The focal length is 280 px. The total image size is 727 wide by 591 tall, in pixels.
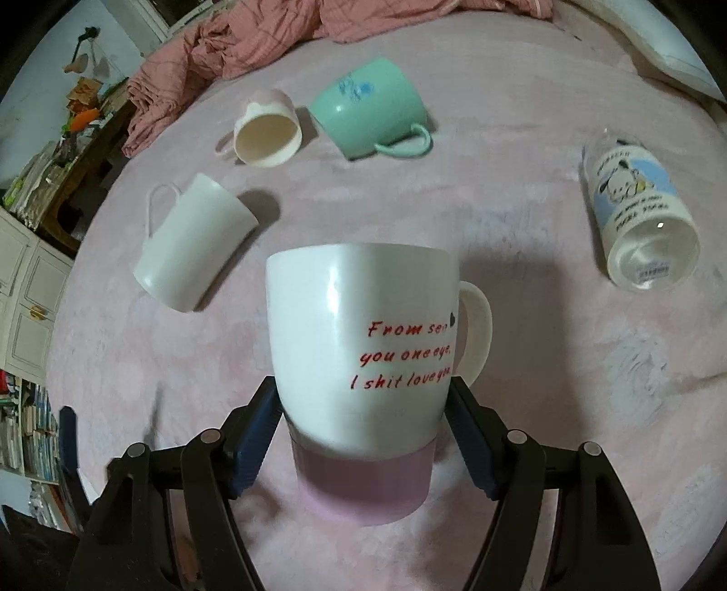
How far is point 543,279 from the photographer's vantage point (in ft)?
0.528

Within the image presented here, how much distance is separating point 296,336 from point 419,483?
79 mm

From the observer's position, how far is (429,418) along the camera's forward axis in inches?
3.59

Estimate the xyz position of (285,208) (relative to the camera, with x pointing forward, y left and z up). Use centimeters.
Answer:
(25.8, 7.7, 9.8)

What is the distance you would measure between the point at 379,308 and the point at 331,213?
18.0 centimetres

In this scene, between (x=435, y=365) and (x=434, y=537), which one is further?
(x=434, y=537)

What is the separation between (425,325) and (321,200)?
8.01 inches

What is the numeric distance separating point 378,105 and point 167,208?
35.7cm

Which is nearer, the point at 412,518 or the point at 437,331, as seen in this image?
the point at 437,331

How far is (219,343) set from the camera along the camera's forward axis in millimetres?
216

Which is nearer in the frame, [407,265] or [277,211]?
[407,265]

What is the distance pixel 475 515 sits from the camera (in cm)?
11.5

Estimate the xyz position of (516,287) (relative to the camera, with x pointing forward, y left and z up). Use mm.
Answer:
(165, -101, 13)

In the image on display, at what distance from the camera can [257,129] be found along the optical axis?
259 millimetres

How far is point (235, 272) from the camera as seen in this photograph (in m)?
0.242

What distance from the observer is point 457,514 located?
119mm

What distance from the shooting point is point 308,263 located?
0.084m
